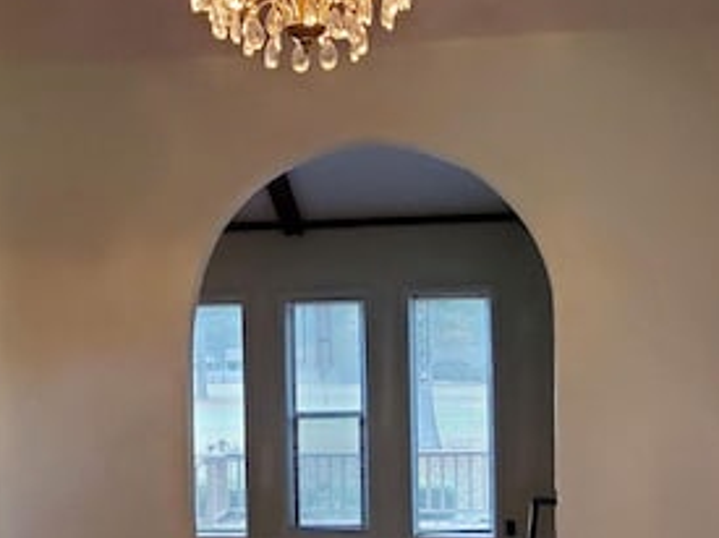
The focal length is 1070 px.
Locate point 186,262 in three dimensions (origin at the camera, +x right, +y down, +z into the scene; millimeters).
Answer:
(-627, -19, 3898)

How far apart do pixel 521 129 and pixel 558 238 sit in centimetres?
40

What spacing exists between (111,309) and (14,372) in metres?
0.44

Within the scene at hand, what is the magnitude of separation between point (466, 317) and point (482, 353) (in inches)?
10.7

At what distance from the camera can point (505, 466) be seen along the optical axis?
7.15 metres

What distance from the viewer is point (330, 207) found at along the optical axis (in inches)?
287

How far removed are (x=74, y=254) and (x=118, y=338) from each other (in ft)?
1.15

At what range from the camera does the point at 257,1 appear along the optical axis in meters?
1.88

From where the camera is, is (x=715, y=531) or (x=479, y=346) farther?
(x=479, y=346)

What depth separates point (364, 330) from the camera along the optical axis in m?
7.39

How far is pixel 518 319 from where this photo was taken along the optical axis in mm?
7219

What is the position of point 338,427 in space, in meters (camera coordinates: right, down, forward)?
(-0.15, 1.11, 7.40)

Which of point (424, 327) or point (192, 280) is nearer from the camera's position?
point (192, 280)

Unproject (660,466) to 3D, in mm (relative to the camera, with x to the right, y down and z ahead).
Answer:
(1022, 674, 3624)

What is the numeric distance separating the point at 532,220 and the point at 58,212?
171 cm

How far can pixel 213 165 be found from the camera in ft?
12.9

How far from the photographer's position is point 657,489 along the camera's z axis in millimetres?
3621

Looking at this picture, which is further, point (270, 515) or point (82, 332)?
point (270, 515)

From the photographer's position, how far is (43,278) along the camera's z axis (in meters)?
3.93

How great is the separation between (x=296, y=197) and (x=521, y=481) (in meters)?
2.42

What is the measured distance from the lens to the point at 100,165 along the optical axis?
3.95 m
